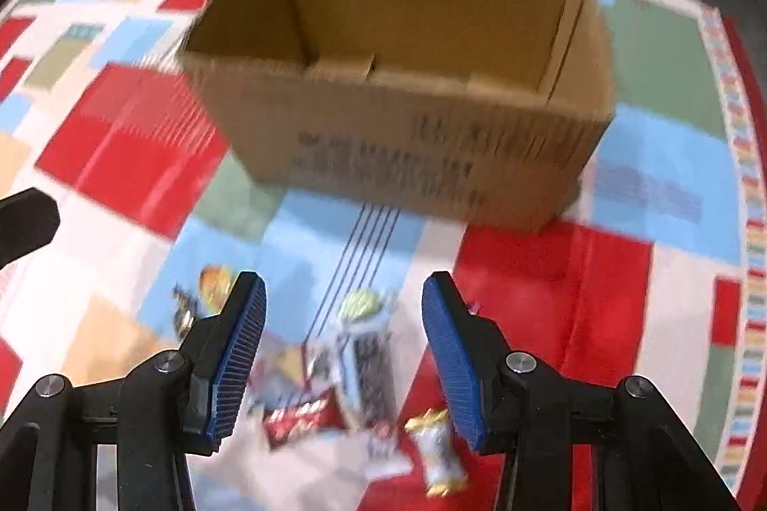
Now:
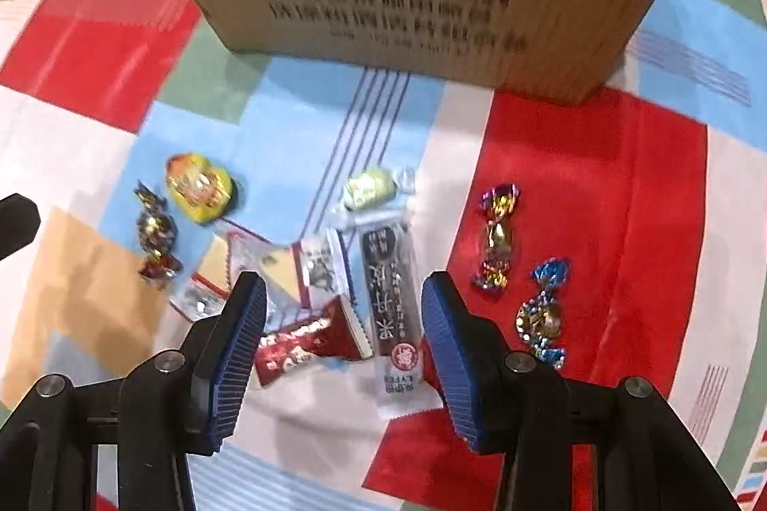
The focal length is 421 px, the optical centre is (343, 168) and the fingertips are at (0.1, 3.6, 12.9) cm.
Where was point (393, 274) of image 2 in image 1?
[377, 369]
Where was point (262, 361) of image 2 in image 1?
[271, 432]
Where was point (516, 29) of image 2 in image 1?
[478, 188]
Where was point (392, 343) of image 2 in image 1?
[374, 420]
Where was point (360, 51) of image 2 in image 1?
[360, 191]
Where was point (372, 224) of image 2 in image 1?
[362, 333]
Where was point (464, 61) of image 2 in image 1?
[440, 205]
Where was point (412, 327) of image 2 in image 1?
[390, 408]
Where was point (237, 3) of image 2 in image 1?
[262, 153]
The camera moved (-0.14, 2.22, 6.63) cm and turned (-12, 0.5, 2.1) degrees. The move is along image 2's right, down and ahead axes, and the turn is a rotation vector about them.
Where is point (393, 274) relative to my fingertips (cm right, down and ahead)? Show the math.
Same point in image 1: (377, 369)
Lens distortion: too large to triangulate
Estimated depth ≈ 19.5 cm
Right of the camera = (x - centre x) × depth / focal length = (393 - 343) × 19.5 / 421 = 2.3 cm
Down from the camera = (y - centre y) × depth / focal length = (274 - 168) × 19.5 / 421 = 4.9 cm
From the fingertips = (right, down, depth) - fingertips = (2.3, 4.9, 19.5) - (0.1, 3.6, 12.9) = (2.2, 1.3, 6.6) cm
Would closing now pinch that exact spot? no
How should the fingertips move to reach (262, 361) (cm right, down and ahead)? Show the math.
Same point in image 1: (271, 432)
Lens distortion: too large to triangulate
Estimated depth ≈ 19.1 cm
Right of the camera ≈ -4.1 cm
Down from the camera ≈ 9.6 cm
From the fingertips = (right, down, depth) - fingertips = (-4.1, 9.6, 19.1) - (0.1, 3.6, 12.9) = (-4.2, 6.0, 6.2) cm
Would closing now pinch that exact spot? no
